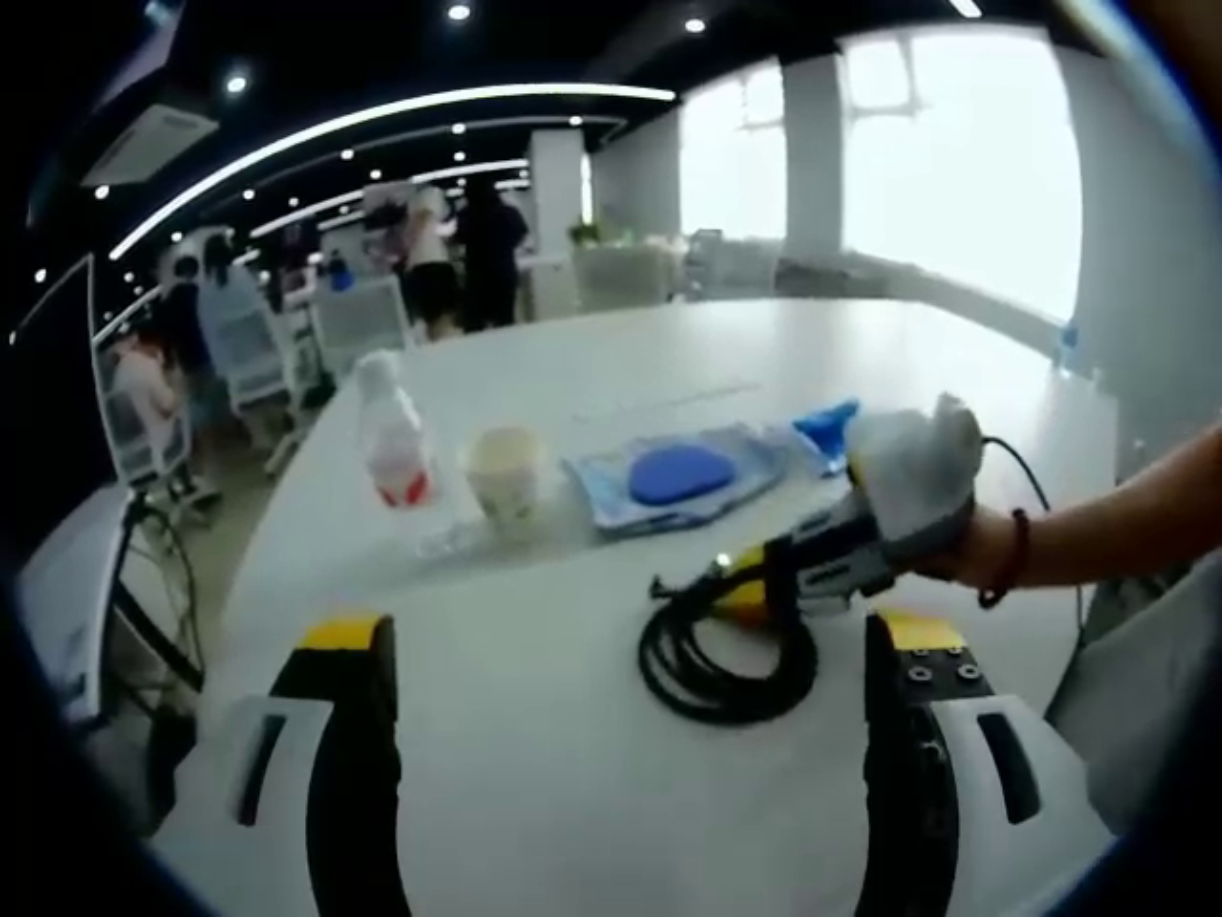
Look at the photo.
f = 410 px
Can the hand, opened 100mm, get around the paper cup? (yes/no)
Answer: yes
Out of the paper cup and the plastic bottle at pixel (392, 430), which is closer in? Reply in plain English.
Answer: When the paper cup and the plastic bottle at pixel (392, 430) are compared by distance to the camera, the closer is the plastic bottle.
Give me a length estimate for the paper cup. In millimetres, please. Reply in plain English.
Answer: The length of the paper cup is about 90mm.
